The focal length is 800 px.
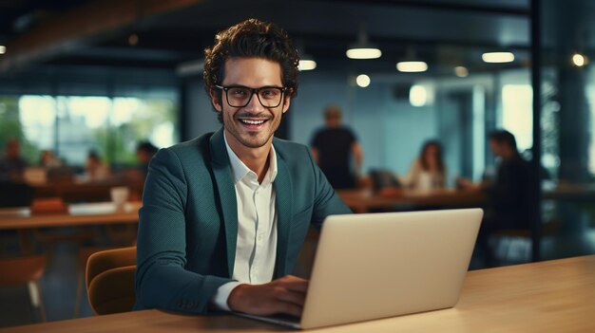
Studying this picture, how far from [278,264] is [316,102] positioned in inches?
580

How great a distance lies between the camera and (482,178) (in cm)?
1109

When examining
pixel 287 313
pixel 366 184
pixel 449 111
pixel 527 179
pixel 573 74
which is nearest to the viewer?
pixel 287 313

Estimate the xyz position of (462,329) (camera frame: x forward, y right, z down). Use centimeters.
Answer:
(162, 33, 33)

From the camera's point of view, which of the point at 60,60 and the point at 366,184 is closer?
the point at 366,184

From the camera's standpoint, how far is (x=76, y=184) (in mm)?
10234

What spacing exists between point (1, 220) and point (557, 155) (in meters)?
4.05

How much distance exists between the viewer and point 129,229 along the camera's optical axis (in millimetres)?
8656

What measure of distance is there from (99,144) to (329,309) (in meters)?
17.6

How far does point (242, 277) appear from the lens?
2.23 m

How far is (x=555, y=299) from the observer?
1931 millimetres

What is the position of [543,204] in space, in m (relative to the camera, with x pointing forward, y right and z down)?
(6.19, 1.91, 0.30)

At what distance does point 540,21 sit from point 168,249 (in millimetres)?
5014

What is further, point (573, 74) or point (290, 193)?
point (573, 74)

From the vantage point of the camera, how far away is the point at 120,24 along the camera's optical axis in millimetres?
8984

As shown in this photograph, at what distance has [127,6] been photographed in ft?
28.5

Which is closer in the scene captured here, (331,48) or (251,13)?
(251,13)

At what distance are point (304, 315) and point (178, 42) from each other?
49.6 feet

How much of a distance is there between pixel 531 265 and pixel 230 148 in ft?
3.29

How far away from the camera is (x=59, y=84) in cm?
1783

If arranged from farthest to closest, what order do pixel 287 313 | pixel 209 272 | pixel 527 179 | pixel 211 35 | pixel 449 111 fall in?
pixel 211 35, pixel 449 111, pixel 527 179, pixel 209 272, pixel 287 313

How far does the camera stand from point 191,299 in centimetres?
174

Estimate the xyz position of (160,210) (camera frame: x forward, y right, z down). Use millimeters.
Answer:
(2006, -345, 110)
